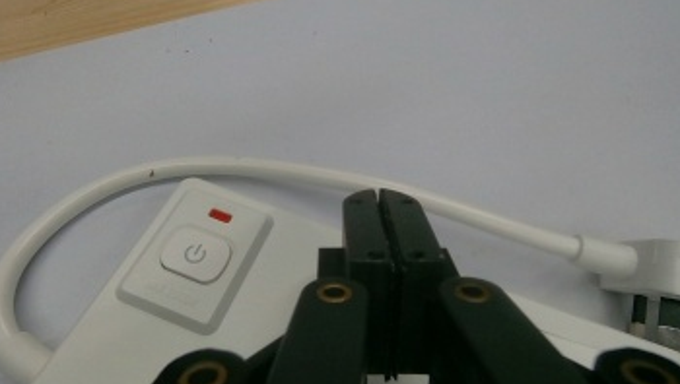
viewer distance to the spot at pixel 177,222: 4.7 inches
farthest of the spot at pixel 669,268 and the spot at pixel 515,255: the spot at pixel 515,255
less depth (the spot at pixel 372,16 vs the spot at pixel 16,270): the spot at pixel 16,270
the power button at 197,255 z-depth: 4.5 inches
measured distance the spot at pixel 16,270 to the power button at 197,255: 2.4 inches
the spot at pixel 49,185 observed depth: 6.1 inches
